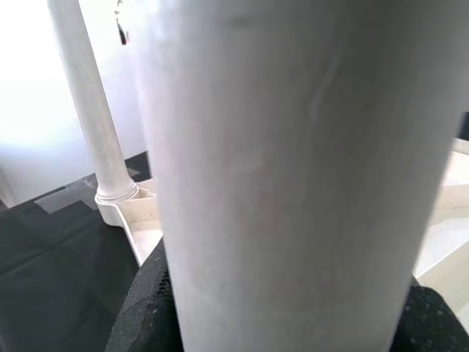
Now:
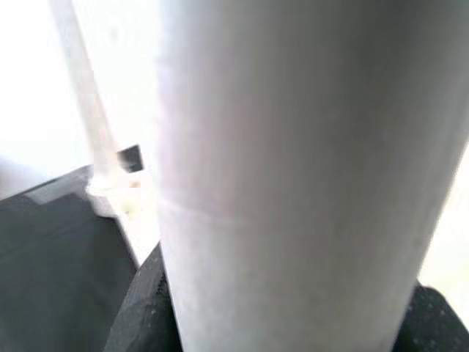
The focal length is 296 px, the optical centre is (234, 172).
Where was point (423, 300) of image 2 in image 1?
on the gripper
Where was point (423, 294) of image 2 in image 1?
on the gripper
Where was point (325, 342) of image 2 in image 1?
out of view
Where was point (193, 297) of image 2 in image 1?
out of view
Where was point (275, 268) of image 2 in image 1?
out of view
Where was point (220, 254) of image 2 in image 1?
out of view
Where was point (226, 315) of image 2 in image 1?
out of view
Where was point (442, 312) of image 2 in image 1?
on the gripper
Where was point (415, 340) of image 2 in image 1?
on the gripper
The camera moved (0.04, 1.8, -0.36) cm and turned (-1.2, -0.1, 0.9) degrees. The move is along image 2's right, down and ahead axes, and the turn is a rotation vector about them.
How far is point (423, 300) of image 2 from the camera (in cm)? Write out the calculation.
Match in image 1: it moves with the camera, so can't triangulate
Estimated depth ≈ 6.7 cm
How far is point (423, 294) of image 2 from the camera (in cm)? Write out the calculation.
Match in image 1: it moves with the camera, so can't triangulate
Estimated depth ≈ 6.8 cm
